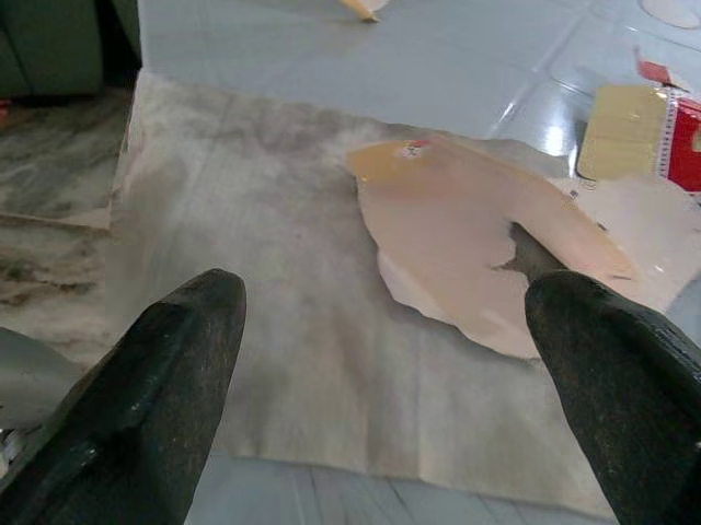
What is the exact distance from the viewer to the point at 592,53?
11.21 inches

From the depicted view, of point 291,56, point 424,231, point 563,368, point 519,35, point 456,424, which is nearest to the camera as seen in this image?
point 563,368

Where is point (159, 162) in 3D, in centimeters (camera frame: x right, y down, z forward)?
(-7.2, -3.6, 16.8)

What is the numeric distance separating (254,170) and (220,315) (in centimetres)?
10.3

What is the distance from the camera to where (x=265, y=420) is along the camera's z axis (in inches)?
4.68

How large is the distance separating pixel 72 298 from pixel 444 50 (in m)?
0.901

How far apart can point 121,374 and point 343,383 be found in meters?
0.076

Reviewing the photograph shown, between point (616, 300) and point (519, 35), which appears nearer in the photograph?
point (616, 300)

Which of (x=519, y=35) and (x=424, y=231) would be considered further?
(x=519, y=35)

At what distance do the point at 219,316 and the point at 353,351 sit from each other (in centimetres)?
6.1

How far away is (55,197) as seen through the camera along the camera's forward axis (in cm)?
102.7

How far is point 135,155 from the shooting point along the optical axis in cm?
16.9

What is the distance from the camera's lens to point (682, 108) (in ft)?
0.714

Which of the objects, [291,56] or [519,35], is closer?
[291,56]

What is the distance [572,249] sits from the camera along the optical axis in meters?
0.167

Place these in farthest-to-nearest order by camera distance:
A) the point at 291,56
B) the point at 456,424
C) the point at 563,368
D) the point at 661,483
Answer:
the point at 291,56 > the point at 456,424 > the point at 563,368 > the point at 661,483

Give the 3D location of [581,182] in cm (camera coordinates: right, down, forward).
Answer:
(10.5, -3.4, 20.0)

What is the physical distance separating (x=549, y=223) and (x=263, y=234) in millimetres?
109

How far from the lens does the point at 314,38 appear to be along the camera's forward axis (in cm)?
24.0

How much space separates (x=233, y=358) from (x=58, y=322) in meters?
0.939

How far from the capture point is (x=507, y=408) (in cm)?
13.1

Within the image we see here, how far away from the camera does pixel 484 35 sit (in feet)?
0.901

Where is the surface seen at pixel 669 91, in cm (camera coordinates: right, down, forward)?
(16.3, -8.4, 22.5)
